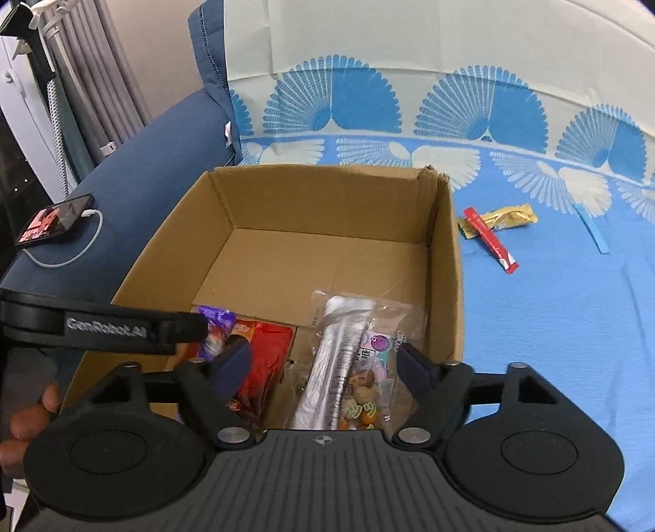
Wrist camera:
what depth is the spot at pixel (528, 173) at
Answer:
Somewhere near 44.2 centimeters.
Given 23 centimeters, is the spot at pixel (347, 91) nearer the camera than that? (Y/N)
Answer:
N.
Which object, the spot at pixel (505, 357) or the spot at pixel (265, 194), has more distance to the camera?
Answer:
The spot at pixel (265, 194) is farther.
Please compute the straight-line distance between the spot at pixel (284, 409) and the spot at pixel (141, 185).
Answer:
Roughly 35.7 centimeters.
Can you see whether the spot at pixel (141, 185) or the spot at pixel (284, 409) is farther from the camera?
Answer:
The spot at pixel (141, 185) sits farther back.
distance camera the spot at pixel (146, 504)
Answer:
The depth is 3.2 centimeters.
